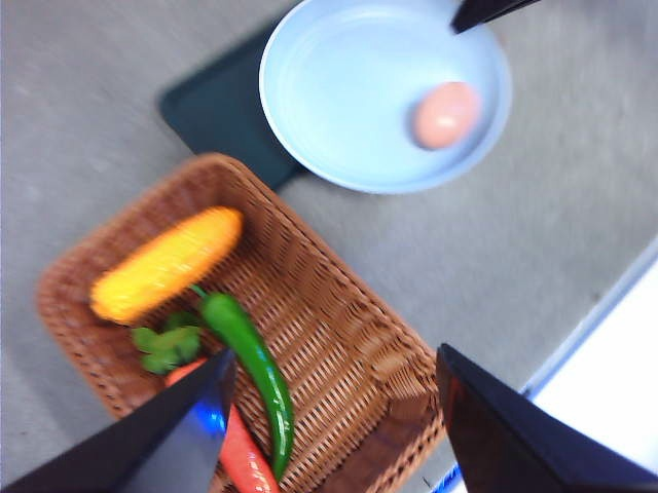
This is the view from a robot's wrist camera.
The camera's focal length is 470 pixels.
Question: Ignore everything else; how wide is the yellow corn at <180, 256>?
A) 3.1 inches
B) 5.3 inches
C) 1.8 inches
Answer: C) 1.8 inches

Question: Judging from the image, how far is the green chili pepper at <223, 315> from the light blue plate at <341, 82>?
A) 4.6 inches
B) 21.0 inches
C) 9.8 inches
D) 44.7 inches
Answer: C) 9.8 inches

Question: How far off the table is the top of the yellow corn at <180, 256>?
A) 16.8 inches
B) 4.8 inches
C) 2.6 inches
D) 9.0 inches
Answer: C) 2.6 inches

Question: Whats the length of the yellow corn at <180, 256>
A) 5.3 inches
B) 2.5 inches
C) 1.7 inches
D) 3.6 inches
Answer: A) 5.3 inches

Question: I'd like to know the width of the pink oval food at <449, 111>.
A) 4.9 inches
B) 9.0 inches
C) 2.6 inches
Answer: C) 2.6 inches

